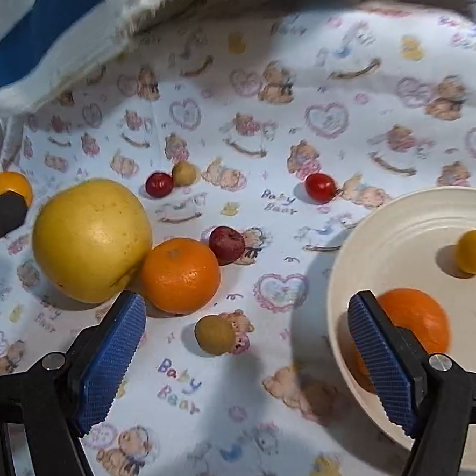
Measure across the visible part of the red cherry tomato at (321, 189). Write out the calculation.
True size ≈ 2.6 cm
Edge pixels: (315, 172), (326, 202)
Size in the image = √((326 − 315)² + (202 − 172)²) = 32 px
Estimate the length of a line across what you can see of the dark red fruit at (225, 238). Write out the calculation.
True size ≈ 2.7 cm
Edge pixels: (218, 226), (237, 260)
Size in the image = √((237 − 218)² + (260 − 226)²) = 39 px
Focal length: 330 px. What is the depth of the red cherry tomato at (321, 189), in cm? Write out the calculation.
Depth = focal length × true size ÷ size in the image = 330 × 2.6 ÷ 32 = 26.8 cm
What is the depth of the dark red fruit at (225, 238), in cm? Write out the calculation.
Depth = focal length × true size ÷ size in the image = 330 × 2.7 ÷ 39 = 22.8 cm
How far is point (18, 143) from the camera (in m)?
0.438
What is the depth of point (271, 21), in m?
0.223
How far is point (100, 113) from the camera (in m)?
0.342
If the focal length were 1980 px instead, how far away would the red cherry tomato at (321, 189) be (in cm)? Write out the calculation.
Depth = focal length × true size ÷ size in the image = 1980 × 2.6 ÷ 32 = 160.9 cm
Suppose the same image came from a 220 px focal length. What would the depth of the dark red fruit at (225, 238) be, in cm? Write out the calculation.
Depth = focal length × true size ÷ size in the image = 220 × 2.7 ÷ 39 = 15.2 cm
